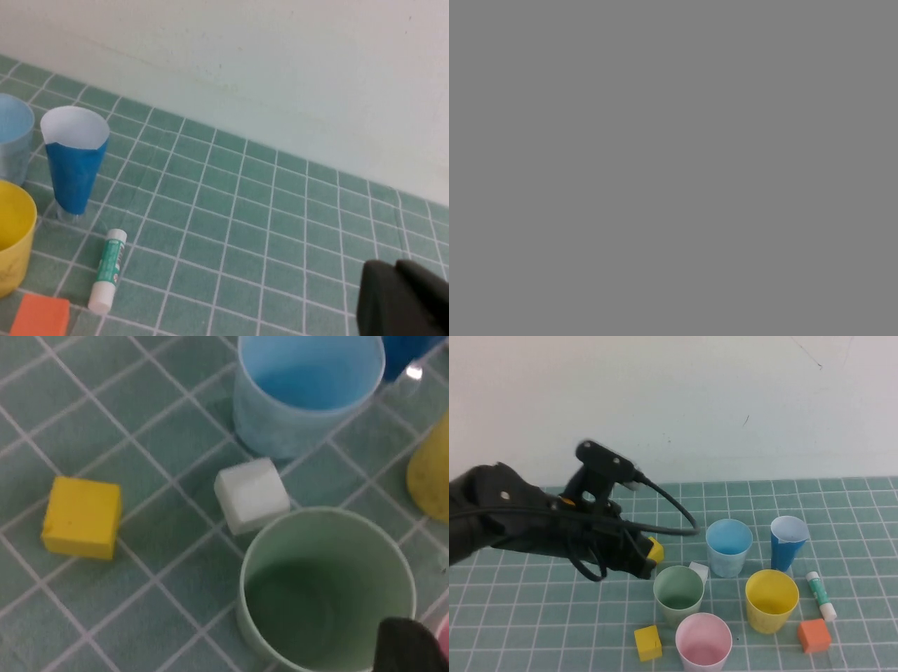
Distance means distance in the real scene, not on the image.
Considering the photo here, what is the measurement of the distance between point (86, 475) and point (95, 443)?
2.3cm

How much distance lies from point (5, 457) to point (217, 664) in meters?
0.180

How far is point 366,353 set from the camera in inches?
12.87

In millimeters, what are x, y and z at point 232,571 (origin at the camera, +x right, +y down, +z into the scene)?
(5, 40, 350)

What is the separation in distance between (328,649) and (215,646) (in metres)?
0.062

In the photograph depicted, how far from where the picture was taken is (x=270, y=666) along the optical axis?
33.1 cm

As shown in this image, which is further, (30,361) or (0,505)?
(30,361)

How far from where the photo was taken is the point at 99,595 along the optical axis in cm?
33.7

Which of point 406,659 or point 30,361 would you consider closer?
point 406,659

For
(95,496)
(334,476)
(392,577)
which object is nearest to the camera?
(392,577)

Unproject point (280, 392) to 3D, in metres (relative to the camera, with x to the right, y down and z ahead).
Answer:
(0.037, -0.074, 0.395)

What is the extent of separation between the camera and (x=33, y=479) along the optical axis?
1.186ft

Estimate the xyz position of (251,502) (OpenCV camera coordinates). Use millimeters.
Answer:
(15, -1, 333)

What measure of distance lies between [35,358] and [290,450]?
181mm

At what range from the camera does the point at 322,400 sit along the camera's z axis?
374mm

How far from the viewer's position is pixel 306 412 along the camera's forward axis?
305 millimetres

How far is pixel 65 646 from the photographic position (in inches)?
12.75

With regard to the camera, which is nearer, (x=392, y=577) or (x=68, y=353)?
(x=392, y=577)

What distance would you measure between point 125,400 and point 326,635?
0.197m

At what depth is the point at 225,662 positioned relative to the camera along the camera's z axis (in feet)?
1.081

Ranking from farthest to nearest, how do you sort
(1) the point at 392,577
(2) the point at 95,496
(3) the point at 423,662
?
(2) the point at 95,496 > (1) the point at 392,577 > (3) the point at 423,662

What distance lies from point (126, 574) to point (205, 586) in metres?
0.047

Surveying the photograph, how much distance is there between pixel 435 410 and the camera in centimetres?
41.3
